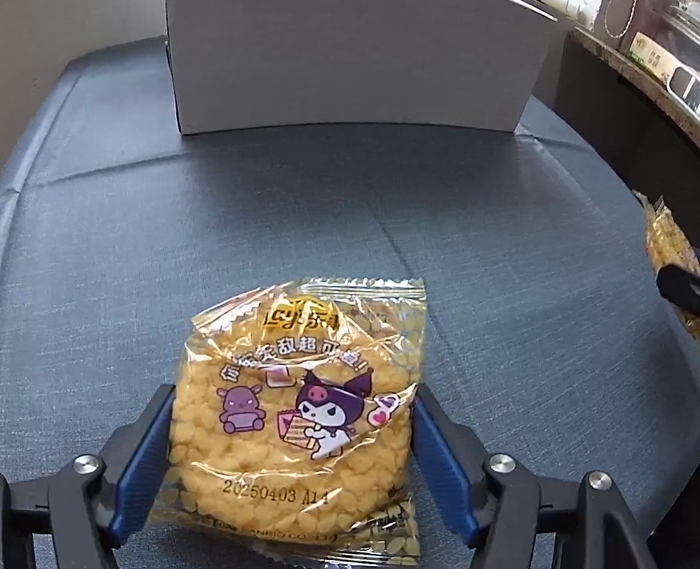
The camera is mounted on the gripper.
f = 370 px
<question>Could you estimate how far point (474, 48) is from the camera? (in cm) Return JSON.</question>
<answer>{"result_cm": 21.9}</answer>
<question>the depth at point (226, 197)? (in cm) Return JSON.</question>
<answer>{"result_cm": 18.1}</answer>
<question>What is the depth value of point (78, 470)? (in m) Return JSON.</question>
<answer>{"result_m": 0.058}</answer>
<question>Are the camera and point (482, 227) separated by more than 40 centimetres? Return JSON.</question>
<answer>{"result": false}</answer>
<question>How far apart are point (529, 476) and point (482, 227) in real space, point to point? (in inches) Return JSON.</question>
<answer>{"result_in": 6.3}</answer>
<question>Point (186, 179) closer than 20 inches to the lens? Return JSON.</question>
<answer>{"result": true}</answer>
